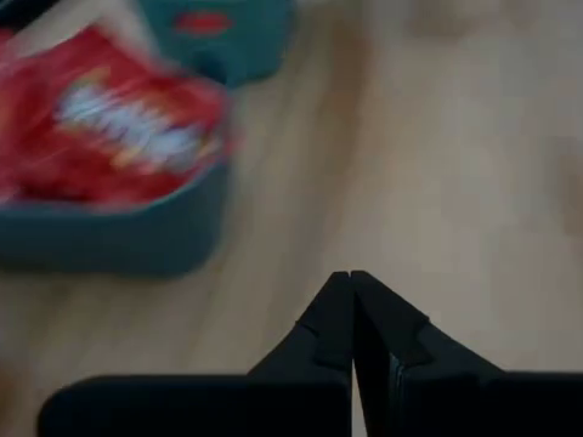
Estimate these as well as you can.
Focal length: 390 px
### From this vantage point, how far off is the spot at pixel 536,266 (millimetres)?
177

### Does the spot at pixel 101,358 fall at a range of less than 270 mm from the camera? Return a boolean.
true

### please estimate depth for the spot at pixel 22,288
(in millimetres)
172

### i need the depth for the spot at pixel 326,148
(in millimetres)
227

### depth from camera for the spot at pixel 39,256
(in millimetres)
164

### Ranking the spot at pixel 515,239 and the spot at pixel 235,123 by distance from the camera, which comes out farther?
spot at pixel 235,123

### How much distance lies between the spot at pixel 101,358 and the spot at pixel 515,239, point to point (millimetres)?
191

